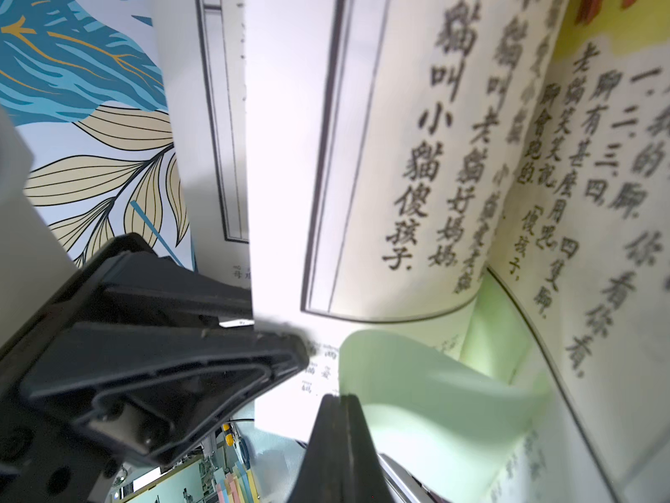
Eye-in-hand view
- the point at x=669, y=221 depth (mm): 61
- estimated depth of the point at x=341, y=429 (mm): 76
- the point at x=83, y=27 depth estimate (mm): 441
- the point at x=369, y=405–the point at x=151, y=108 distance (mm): 623
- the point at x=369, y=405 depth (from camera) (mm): 99
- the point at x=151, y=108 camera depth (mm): 521
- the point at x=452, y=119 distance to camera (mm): 69
